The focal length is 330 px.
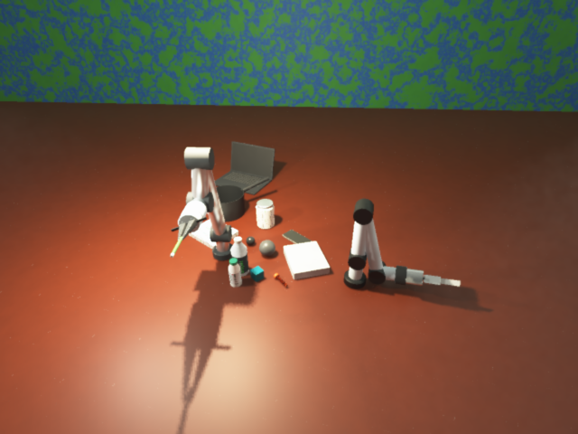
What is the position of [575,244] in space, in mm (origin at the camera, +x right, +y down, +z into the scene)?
(1337, 128, 1548)

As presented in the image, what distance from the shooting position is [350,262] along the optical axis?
4.121 ft

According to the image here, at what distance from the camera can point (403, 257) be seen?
58.25 inches

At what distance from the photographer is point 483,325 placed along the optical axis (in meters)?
1.16

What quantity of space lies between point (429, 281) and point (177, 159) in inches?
75.99

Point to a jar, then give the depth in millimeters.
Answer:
(265,213), 1618 millimeters

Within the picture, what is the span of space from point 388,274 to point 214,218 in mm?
716

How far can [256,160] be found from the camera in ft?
7.00

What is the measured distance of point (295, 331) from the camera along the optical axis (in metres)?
1.15

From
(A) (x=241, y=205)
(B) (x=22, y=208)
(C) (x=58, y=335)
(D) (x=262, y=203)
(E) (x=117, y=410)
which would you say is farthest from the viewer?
(B) (x=22, y=208)

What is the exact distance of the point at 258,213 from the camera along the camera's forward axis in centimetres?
163.3

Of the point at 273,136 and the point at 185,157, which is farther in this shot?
the point at 273,136

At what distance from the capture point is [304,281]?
135.3cm

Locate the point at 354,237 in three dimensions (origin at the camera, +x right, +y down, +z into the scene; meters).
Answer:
(0.240, 0.075, 1.218)

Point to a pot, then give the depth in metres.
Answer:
[232, 194], 1.859 metres

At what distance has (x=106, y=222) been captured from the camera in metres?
1.73

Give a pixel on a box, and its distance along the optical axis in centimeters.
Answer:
(305, 260), 140.8 centimeters

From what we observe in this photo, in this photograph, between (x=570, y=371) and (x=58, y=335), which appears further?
(x=58, y=335)

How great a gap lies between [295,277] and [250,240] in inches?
11.99

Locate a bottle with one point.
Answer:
[235,273]

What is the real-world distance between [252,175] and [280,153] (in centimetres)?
45.6
